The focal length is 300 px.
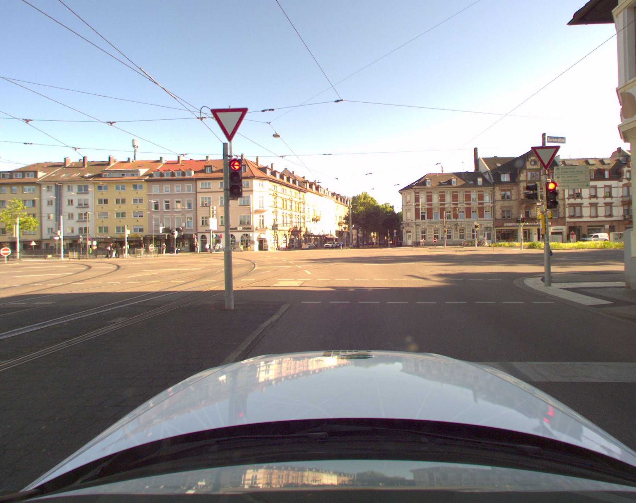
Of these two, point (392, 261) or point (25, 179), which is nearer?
point (392, 261)

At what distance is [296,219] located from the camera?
72466mm

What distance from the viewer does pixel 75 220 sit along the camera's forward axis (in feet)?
206

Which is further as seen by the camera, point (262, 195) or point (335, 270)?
point (262, 195)

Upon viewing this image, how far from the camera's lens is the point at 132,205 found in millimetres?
61572

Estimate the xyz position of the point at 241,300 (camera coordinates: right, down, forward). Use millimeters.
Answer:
(-1808, 1163, 7407)

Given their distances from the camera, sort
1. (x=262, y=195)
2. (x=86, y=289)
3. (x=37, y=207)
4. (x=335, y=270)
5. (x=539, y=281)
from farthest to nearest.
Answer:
1. (x=37, y=207)
2. (x=262, y=195)
3. (x=335, y=270)
4. (x=86, y=289)
5. (x=539, y=281)

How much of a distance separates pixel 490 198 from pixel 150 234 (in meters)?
66.9

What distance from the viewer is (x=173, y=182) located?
199 ft

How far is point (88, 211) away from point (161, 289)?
66.9m

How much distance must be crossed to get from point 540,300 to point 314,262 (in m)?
13.6

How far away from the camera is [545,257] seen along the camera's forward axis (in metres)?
18.6

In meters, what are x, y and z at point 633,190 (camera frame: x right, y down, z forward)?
(7.99, -1.51, 6.72)

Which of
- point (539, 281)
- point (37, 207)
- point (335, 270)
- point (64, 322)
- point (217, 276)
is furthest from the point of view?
point (37, 207)

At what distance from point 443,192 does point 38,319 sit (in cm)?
5862

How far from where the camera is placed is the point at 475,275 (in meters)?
11.1

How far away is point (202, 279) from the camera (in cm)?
1180

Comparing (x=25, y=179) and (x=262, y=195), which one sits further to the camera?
(x=25, y=179)

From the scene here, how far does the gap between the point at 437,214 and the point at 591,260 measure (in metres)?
41.6

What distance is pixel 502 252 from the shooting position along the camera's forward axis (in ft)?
77.2

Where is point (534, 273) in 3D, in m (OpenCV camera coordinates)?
(8.82, 0.88, 11.34)

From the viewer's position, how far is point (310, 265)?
54.4ft

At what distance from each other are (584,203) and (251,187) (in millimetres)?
64498
